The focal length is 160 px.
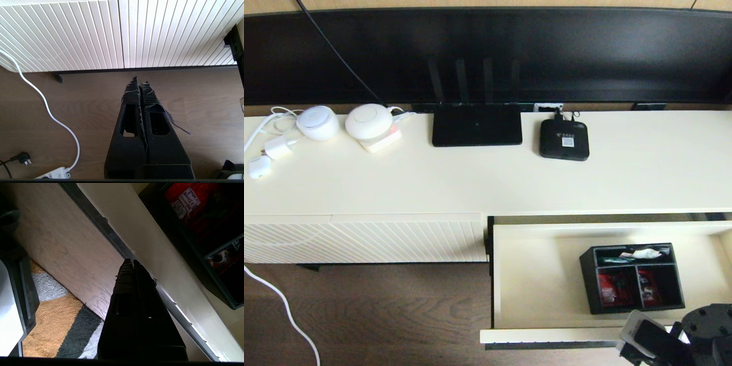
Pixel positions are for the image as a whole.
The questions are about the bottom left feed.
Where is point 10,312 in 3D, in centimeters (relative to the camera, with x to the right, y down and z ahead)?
(-18.6, 6.3, 26.5)

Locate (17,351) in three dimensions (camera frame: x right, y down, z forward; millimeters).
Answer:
(-209, 154, 317)

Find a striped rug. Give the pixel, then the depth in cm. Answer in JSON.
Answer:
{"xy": [60, 325], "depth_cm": 56.2}

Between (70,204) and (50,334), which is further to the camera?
(50,334)

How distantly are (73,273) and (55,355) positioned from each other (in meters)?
0.333

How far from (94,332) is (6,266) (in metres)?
0.426

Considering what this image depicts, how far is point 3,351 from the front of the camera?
299 mm

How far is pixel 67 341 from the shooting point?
58.8cm

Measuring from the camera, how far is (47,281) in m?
0.505

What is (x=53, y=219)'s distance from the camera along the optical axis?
0.451 meters

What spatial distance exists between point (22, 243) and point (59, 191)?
182 millimetres

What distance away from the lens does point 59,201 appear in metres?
0.436

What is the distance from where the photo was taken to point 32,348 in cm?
57.8

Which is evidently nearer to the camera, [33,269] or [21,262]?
[21,262]

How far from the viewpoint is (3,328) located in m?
0.274

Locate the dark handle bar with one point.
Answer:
(106, 231)

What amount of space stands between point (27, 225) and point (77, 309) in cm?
29.9

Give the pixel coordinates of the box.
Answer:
(210, 234)

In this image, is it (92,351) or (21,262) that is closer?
(21,262)

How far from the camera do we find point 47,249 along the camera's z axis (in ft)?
1.563
